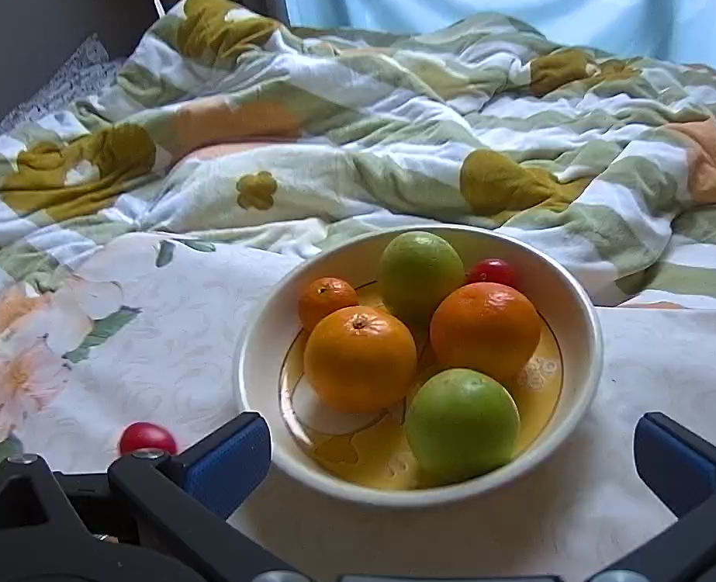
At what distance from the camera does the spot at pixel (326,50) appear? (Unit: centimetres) 102.6
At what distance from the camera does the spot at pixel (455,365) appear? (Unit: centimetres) 28.7
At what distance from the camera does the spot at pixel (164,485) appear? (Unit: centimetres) 8.4
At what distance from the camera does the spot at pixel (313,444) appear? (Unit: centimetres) 29.2
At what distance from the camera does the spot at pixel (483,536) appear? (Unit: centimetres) 24.2
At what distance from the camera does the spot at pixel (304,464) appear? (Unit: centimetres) 27.3
